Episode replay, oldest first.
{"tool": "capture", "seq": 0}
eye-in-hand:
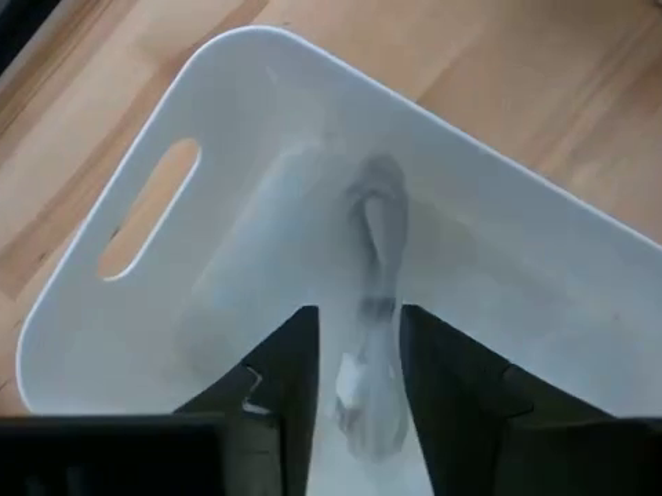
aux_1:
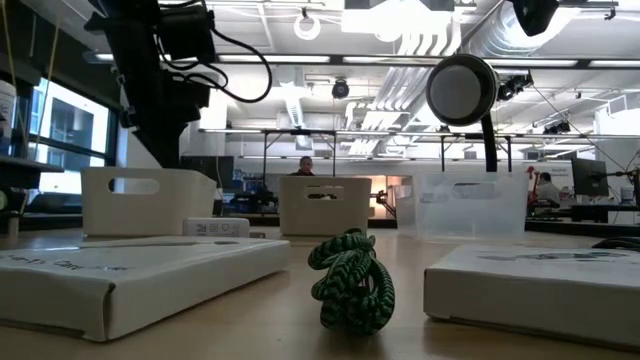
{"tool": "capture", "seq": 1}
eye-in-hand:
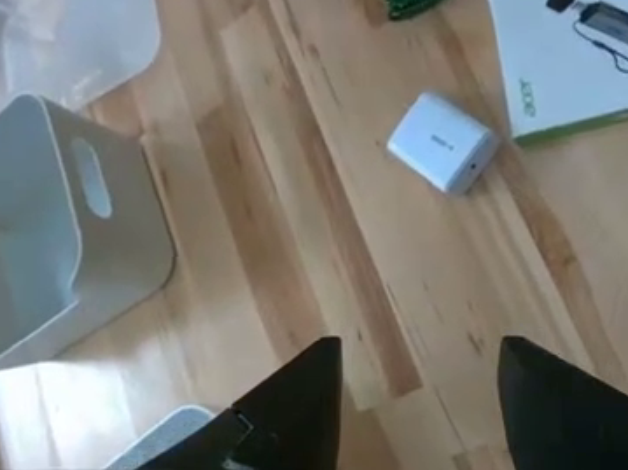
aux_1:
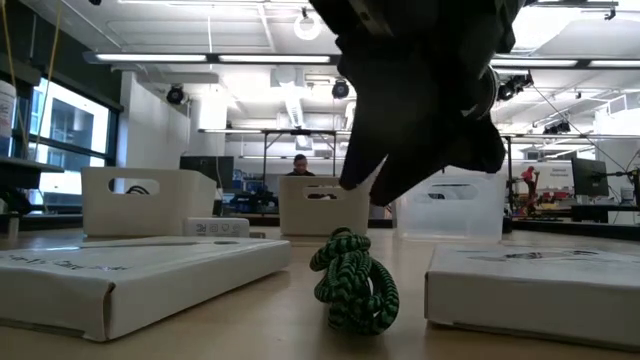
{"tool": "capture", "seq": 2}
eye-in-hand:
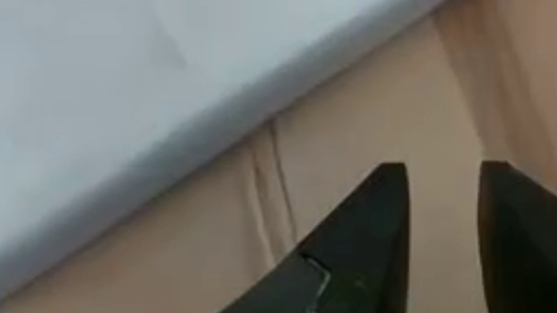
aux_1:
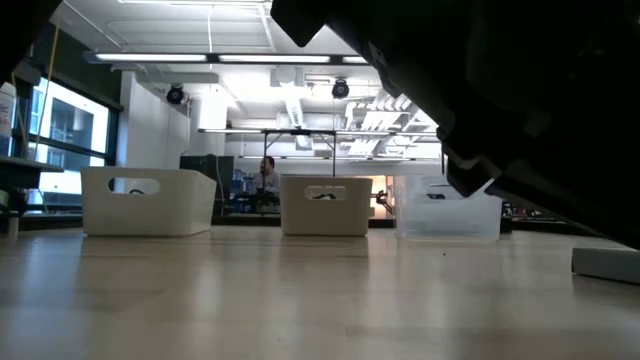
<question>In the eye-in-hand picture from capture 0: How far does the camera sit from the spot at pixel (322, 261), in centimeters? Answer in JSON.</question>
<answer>{"value_cm": 19.9}</answer>
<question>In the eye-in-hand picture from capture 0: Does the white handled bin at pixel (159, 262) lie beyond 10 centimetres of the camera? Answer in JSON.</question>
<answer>{"value": true}</answer>
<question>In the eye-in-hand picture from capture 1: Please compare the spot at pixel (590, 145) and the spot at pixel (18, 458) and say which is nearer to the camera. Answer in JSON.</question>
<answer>{"value": "spot at pixel (590, 145)"}</answer>
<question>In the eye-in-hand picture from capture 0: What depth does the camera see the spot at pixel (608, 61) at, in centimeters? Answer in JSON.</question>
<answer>{"value_cm": 18.6}</answer>
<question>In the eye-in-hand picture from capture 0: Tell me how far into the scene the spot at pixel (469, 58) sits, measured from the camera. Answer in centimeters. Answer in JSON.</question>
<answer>{"value_cm": 19.6}</answer>
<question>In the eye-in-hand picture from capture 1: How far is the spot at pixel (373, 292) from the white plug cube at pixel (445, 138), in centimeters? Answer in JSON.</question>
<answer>{"value_cm": 9.9}</answer>
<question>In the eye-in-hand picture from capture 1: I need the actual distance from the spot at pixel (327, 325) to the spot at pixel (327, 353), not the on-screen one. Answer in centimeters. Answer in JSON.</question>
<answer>{"value_cm": 25.0}</answer>
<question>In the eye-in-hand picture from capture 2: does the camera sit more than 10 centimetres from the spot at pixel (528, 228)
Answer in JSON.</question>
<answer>{"value": false}</answer>
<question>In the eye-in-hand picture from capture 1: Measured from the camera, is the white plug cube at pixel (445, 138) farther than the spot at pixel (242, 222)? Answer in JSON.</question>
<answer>{"value": false}</answer>
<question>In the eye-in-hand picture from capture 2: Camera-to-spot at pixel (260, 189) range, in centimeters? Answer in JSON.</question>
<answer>{"value_cm": 12.9}</answer>
